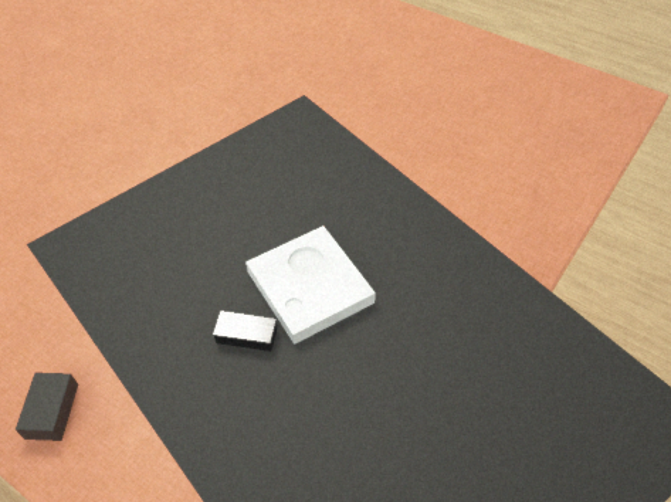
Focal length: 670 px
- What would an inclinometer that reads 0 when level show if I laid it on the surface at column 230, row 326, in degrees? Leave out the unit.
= 0
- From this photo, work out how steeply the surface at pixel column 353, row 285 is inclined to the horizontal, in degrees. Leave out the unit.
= 0
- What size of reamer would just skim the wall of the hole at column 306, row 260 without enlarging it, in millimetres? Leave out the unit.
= 40
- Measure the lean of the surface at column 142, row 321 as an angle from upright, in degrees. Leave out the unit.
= 90
